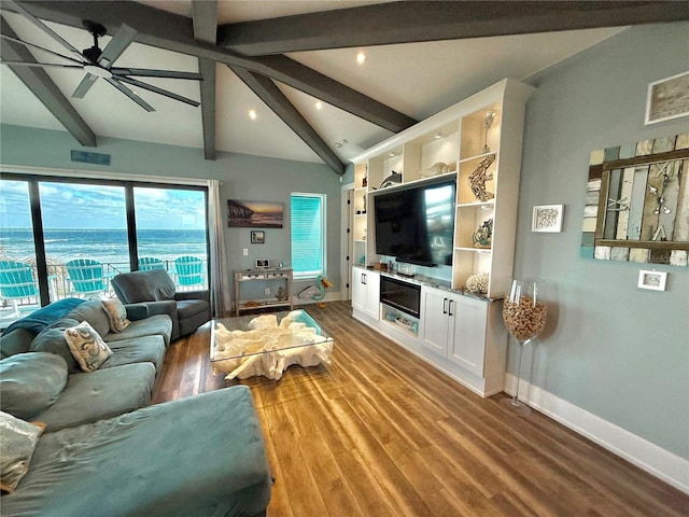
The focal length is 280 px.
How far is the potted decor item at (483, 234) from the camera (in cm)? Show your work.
Edge pixels: (488, 218), (485, 248)
Physical size ≈ 28.0 cm
Size in pixels = sqrt((488 - 485)^2 + (248 - 218)^2) = 30 px
Depth = focal length * physical size / size in pixels = 280 * 28.0 / 30 = 261.3 cm
